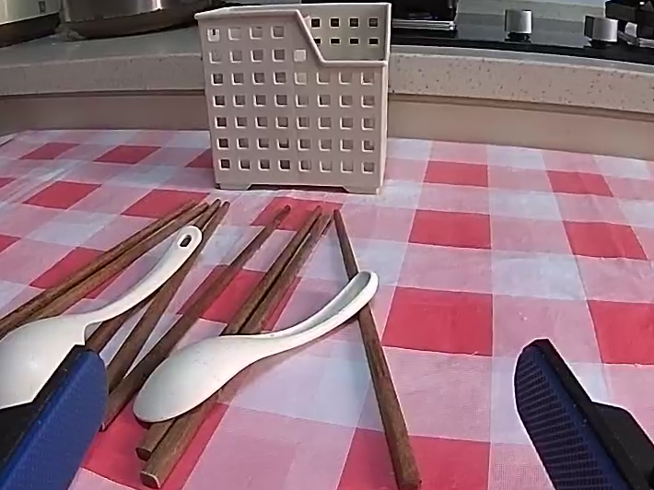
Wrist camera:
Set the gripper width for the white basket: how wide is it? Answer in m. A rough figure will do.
0.14
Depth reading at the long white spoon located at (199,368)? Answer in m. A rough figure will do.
0.23
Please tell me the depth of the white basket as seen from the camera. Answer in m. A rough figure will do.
0.43
